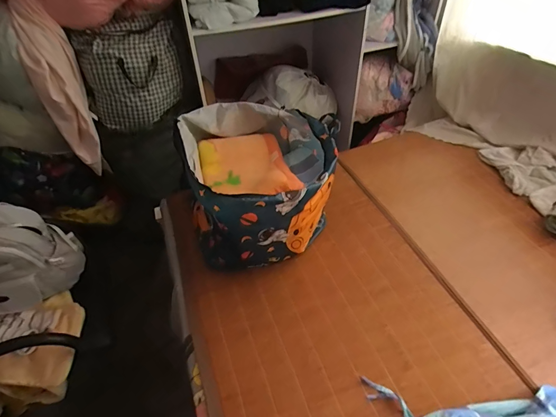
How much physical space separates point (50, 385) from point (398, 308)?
1031mm

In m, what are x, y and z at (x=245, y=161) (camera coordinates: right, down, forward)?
(-0.107, -0.156, 1.113)

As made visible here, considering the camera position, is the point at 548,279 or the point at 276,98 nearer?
the point at 548,279

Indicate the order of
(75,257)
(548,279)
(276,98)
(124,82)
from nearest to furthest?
(548,279) → (75,257) → (124,82) → (276,98)

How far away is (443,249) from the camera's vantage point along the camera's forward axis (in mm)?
1072

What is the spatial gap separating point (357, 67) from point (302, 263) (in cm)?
103.8

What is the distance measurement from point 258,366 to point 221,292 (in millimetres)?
241

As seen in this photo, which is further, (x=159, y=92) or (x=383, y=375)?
(x=159, y=92)

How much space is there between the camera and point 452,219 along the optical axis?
3.815 feet

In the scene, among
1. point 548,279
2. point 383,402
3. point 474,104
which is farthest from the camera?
point 474,104

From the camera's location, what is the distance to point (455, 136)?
145.3 cm

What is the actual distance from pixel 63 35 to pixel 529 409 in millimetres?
1813

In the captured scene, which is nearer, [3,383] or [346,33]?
[3,383]

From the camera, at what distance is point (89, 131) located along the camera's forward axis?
51.04 inches

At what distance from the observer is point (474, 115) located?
145.2 cm

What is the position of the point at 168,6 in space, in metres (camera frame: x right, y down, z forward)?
(-0.418, -0.770, 1.285)

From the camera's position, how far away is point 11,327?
3.313 feet

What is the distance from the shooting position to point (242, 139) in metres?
1.136

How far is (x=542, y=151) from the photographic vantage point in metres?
1.231

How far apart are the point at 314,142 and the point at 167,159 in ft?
2.728

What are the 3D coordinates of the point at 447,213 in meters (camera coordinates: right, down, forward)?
(0.597, 0.018, 1.185)

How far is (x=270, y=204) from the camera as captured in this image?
33.17 inches

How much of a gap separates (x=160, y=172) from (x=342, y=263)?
1098 millimetres
